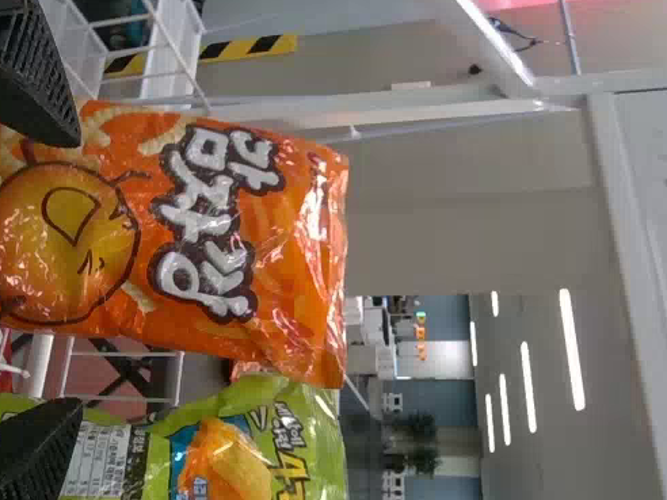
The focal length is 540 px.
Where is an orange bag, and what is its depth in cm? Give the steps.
Pixel: (185, 233)
Endpoints: (111, 334), (135, 108)
Size in the image = sqrt((135 - 111)^2 + (334 - 108)^2) = 227 px
Physical size ≈ 12.3 cm
Distance = focal length * physical size / size in the image = 540 * 12.3 / 227 = 29.3 cm
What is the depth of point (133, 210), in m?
0.266
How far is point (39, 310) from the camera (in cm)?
26.0
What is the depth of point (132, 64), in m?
1.888
